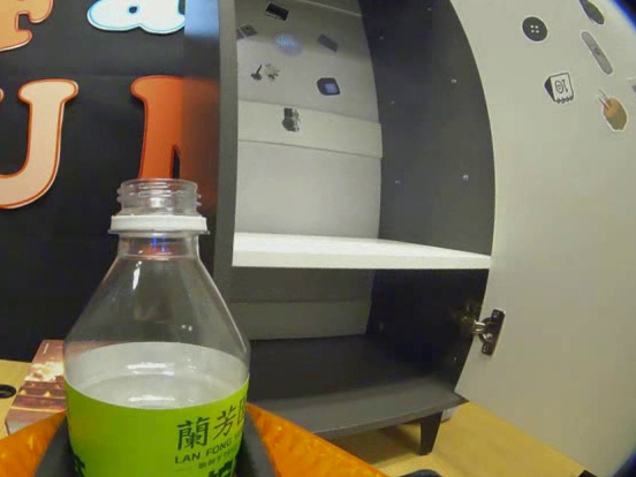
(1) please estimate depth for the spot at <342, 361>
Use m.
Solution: 0.552 m
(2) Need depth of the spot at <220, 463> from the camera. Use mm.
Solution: 98 mm
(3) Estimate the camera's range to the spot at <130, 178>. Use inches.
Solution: 24.0 in
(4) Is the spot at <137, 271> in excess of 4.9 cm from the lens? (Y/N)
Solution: Y
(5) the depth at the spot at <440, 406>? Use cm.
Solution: 42.9 cm
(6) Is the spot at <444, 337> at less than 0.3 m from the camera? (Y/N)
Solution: N
